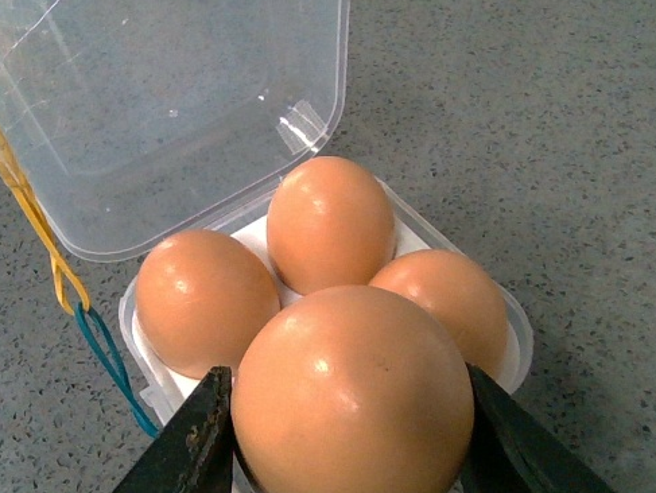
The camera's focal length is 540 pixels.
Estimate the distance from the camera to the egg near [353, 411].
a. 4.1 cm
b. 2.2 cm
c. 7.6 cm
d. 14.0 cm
c
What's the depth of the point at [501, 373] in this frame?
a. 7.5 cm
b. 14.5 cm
b
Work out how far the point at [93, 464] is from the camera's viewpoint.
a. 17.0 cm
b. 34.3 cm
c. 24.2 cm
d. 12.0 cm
a
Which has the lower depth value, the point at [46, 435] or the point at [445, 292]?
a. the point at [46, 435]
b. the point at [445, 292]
b
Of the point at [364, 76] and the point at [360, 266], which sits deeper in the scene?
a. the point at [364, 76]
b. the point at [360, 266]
a
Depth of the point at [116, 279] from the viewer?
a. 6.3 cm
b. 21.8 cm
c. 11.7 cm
b
